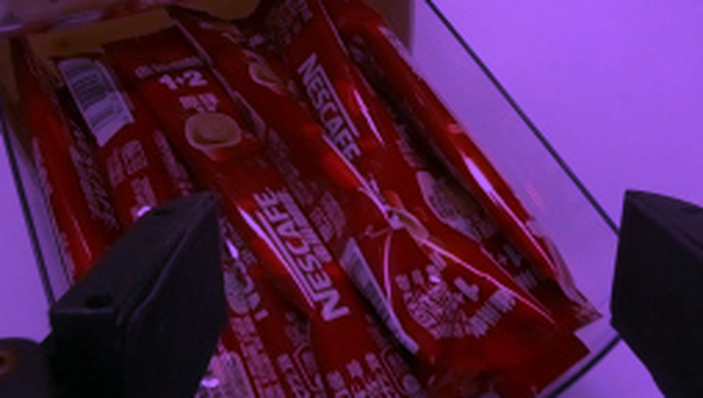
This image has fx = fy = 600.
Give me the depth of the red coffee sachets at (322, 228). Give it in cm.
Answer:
The camera is 15.7 centimetres from the red coffee sachets at (322, 228).
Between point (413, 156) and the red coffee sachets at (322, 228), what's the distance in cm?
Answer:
Best guess: 3.2 centimetres.
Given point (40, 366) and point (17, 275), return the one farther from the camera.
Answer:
The farther one is point (17, 275).
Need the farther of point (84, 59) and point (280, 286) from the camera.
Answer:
Point (84, 59) sits farther back.
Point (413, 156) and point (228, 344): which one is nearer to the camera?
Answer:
Point (228, 344) is the nearer one.
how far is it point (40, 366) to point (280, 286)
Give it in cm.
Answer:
Roughly 8.5 centimetres.
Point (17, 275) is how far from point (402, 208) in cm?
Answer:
~15.0 centimetres
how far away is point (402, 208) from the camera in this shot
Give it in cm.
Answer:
Close to 15.6 centimetres.
